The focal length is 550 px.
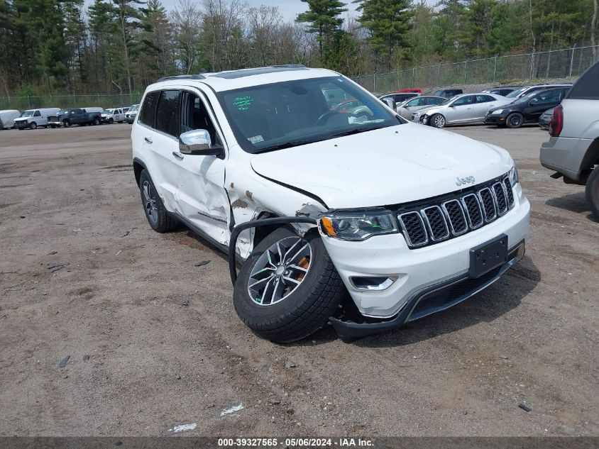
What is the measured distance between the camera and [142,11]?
244 ft

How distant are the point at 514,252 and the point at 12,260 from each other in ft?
17.5

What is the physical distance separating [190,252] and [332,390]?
3.21 m

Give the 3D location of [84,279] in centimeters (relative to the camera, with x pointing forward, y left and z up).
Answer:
(547, 215, -55)

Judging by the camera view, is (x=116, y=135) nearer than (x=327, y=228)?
No

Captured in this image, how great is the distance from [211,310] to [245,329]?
51 cm

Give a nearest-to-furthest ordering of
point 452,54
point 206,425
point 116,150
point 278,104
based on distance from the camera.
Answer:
point 206,425, point 278,104, point 116,150, point 452,54

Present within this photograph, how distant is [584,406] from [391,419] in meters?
1.04

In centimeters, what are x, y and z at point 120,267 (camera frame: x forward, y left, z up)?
(578, 190, -45)

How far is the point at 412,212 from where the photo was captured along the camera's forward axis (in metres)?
3.35

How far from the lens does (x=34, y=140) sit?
100 ft

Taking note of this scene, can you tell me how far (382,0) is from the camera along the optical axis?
6151 cm

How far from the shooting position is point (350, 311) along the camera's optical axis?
365 centimetres

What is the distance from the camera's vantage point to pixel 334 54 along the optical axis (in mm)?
58722

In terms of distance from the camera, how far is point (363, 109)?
5.00m

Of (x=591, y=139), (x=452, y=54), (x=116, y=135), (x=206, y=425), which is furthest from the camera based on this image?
(x=452, y=54)

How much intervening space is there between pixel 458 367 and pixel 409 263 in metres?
0.74

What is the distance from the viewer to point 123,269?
568 centimetres

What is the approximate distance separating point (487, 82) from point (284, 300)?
135 feet

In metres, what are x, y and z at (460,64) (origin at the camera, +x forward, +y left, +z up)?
(42.26, -12.51, 12.42)

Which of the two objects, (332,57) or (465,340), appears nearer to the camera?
(465,340)

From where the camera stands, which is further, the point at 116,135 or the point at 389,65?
the point at 389,65

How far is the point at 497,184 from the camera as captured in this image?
386 centimetres
